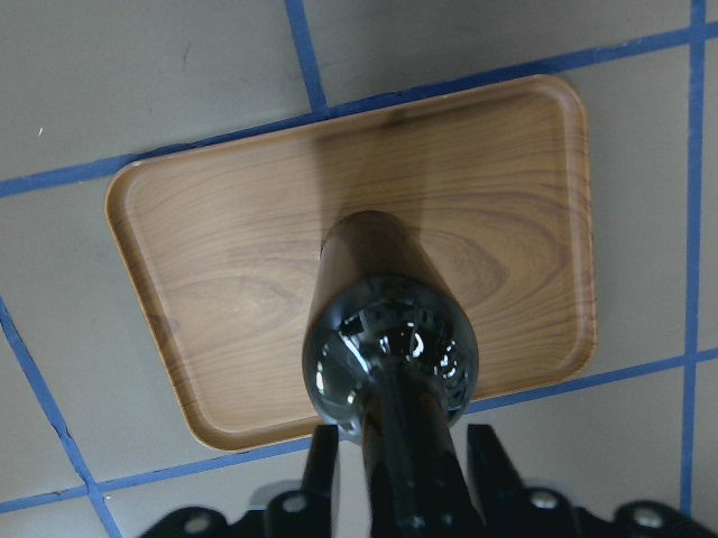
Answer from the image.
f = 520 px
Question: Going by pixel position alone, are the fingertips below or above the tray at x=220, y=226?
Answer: In the 2D image, the fingertips are below the tray at x=220, y=226.

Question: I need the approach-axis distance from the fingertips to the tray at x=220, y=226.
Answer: In the gripper's forward direction, the gap from the tips to the tray at x=220, y=226 measures 7.6 in.

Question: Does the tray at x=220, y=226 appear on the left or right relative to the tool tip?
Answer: Compared with the jaws, the tray at x=220, y=226 is off to the left.

